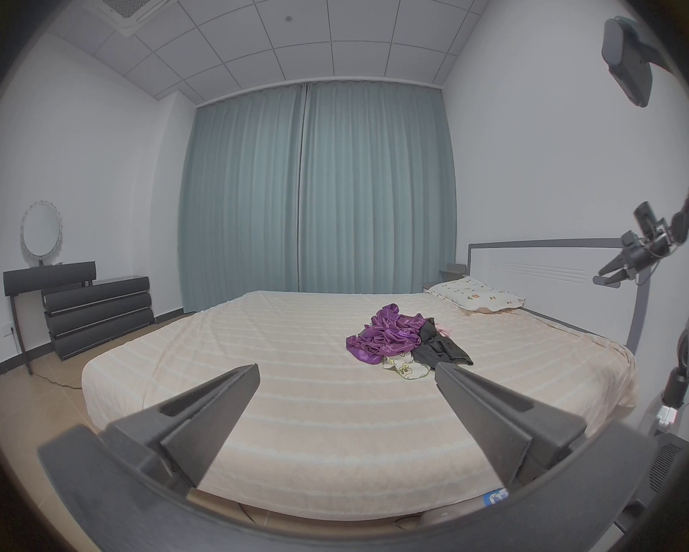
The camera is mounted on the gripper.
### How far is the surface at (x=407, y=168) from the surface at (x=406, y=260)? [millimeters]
roughly 990 millimeters

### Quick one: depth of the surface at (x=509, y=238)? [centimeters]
Estimated at 110.4 centimeters.

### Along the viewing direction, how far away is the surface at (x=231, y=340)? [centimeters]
Approximately 67.6 centimeters.

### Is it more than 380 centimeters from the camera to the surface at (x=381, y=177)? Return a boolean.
false

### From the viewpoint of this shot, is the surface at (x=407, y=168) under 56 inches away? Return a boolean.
false

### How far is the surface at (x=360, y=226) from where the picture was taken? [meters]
Estimated at 1.915 meters.

